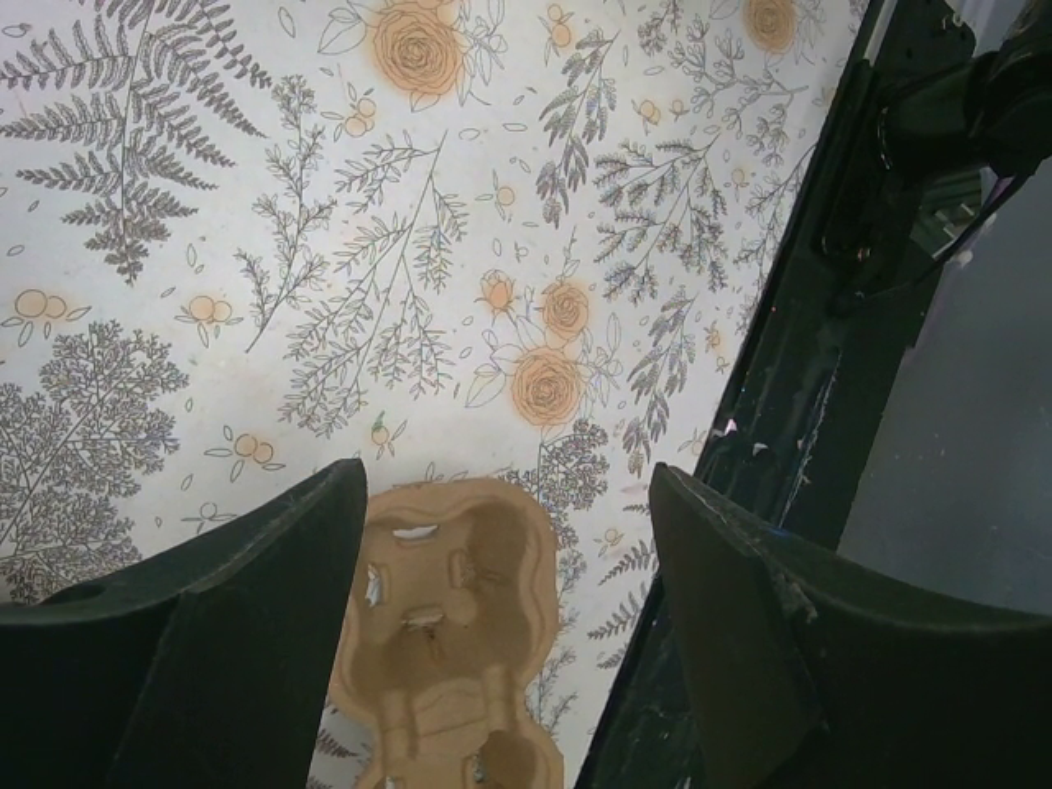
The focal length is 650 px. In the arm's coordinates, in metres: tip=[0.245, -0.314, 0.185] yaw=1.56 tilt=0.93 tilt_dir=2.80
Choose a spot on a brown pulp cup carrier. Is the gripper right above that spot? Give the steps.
Brown pulp cup carrier: at (451, 623)
Spot straight below the gripper: (368, 433)
Error right in the picture ~ 0.041 m
Error up in the picture ~ -0.096 m
Picture right, in the arm's axes = (cos(yaw), sin(yaw)) = (cos(1.56), sin(1.56)) = (0.011, 1.000)
Picture up, in the arm's axes = (-sin(yaw), cos(yaw)) = (-1.000, 0.011)
Move = error right * picture right + error up * picture up = 0.041 * (0.011, 1.000) + (-0.096) * (-1.000, 0.011) = (0.096, 0.040) m
Target = tip + move = (0.245, -0.314) + (0.096, 0.040) = (0.341, -0.274) m
Length of the move = sqrt(0.096**2 + 0.040**2) = 0.104 m
Lined up (within 0.02 m)? 0.104 >= 0.02, so no
